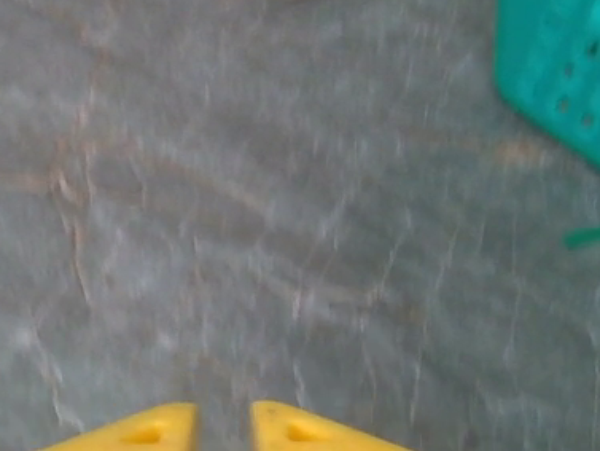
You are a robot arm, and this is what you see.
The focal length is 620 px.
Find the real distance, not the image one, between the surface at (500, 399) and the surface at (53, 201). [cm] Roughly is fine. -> 14 centimetres
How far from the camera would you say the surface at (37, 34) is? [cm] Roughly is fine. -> 23 centimetres
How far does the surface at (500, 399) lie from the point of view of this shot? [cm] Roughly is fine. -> 17 centimetres
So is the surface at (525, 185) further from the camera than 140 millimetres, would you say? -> yes
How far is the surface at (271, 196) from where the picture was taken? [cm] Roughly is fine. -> 20 centimetres
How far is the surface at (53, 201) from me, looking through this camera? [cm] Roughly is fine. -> 19 centimetres
